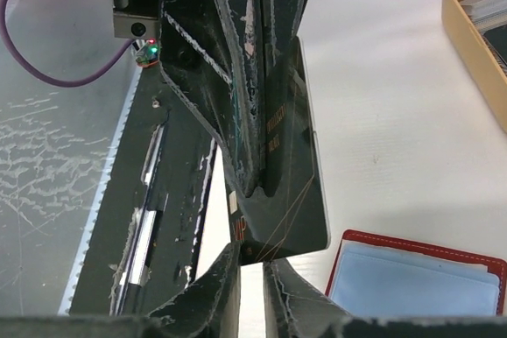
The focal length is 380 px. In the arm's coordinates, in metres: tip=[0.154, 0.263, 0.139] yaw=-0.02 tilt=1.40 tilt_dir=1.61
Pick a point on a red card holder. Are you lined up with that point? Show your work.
Red card holder: pixel (497, 266)
Where the gripper would land if it went straight down: (250, 248)
Offset right in the image: about 0.117 m
Offset up in the image: about 0.021 m (as if seen from straight overhead; perspective puts the point's pixel below the landing spot)
Image right, in the arm's axes = (cos(yaw), sin(yaw)) = (cos(-0.02), sin(-0.02)) = (1.000, -0.020)
Image up, in the arm's axes = (-sin(yaw), cos(yaw)) = (0.020, 1.000)
Move = offset right * image right + offset up * image up = 0.117 * (1.000, -0.020) + 0.021 * (0.020, 1.000) = (0.117, 0.019) m
Goal = tip + move = (0.154, 0.263) + (0.117, 0.019) = (0.271, 0.282) m
Distance to move = sqrt(0.117^2 + 0.019^2) = 0.119 m
Lined up (within 0.02 m)? 0.119 >= 0.02, so no
